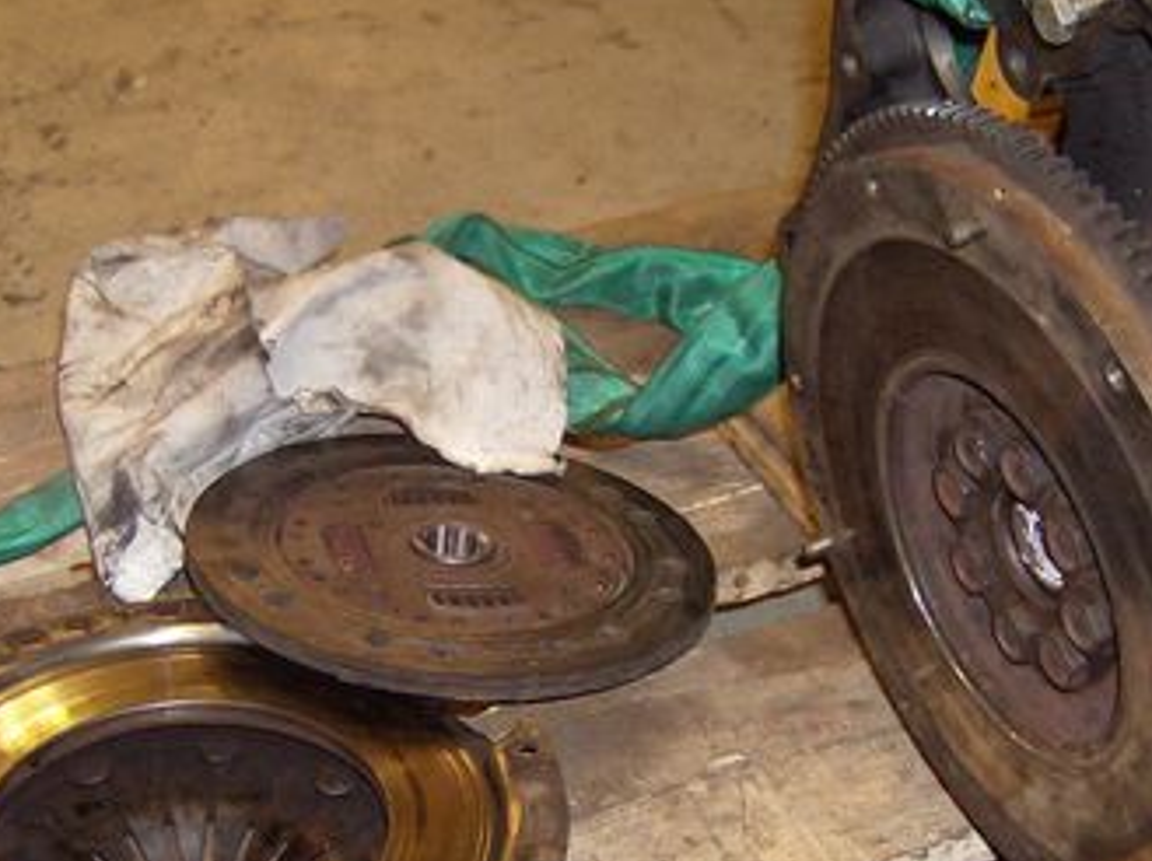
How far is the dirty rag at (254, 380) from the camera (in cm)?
101.5
